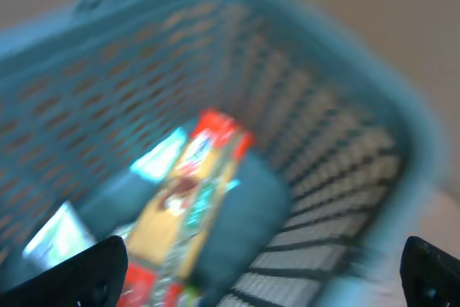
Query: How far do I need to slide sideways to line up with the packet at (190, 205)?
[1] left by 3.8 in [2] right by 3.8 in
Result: 1
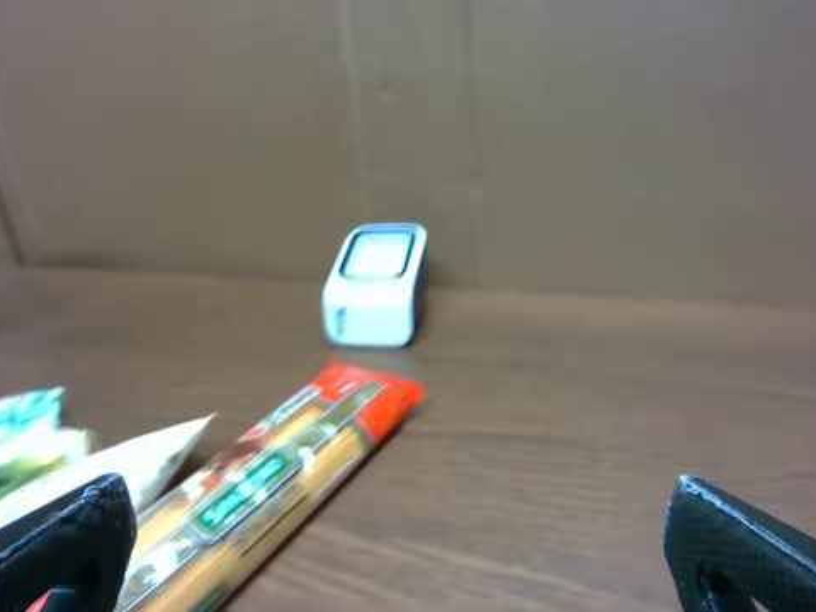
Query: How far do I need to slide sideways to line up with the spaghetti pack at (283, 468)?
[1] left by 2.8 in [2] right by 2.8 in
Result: 1
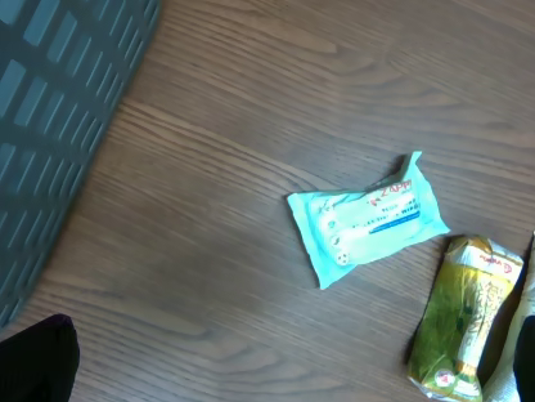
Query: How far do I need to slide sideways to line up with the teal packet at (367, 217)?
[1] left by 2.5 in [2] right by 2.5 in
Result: 2
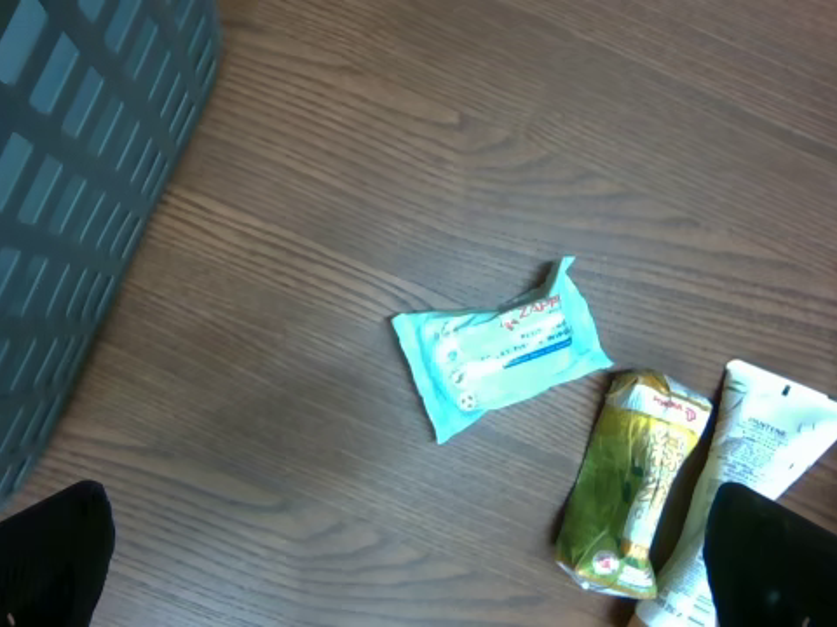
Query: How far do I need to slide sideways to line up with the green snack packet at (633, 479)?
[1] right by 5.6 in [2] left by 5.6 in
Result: 1
